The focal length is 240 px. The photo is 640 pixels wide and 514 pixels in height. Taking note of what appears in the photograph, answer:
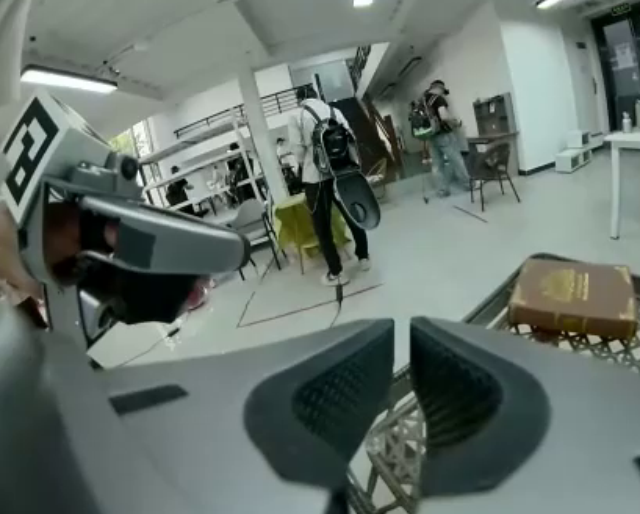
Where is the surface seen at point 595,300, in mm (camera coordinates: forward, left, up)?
(221, -421, -103)

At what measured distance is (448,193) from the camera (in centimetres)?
293.5

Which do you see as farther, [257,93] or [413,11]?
[257,93]

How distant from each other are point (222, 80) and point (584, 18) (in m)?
6.493

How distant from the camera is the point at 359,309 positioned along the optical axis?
1.634 m

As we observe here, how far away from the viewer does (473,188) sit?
2627mm

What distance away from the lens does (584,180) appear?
156.0 cm

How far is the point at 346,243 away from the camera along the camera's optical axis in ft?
8.637

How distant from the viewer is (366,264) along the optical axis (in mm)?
2066

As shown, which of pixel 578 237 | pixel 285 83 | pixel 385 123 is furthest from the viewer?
pixel 285 83

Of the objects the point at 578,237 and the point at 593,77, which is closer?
the point at 578,237

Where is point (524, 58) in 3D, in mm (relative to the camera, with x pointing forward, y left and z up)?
(1672, -2671, 2690)

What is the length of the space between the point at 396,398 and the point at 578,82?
502.1 cm

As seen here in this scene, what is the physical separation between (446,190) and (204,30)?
3.760m

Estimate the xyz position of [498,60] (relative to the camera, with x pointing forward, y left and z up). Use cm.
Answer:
(190.2, -233.1, 271.0)

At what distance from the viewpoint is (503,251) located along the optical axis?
1.428m

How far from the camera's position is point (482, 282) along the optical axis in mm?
1293

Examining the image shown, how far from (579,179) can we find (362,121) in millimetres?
5851

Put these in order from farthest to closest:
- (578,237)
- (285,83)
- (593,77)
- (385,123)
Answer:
1. (285,83)
2. (385,123)
3. (593,77)
4. (578,237)

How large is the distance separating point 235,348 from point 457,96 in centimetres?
485.2

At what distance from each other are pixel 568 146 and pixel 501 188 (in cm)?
162.2

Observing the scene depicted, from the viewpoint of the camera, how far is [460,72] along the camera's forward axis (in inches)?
109.15

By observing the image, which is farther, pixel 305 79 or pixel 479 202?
pixel 305 79
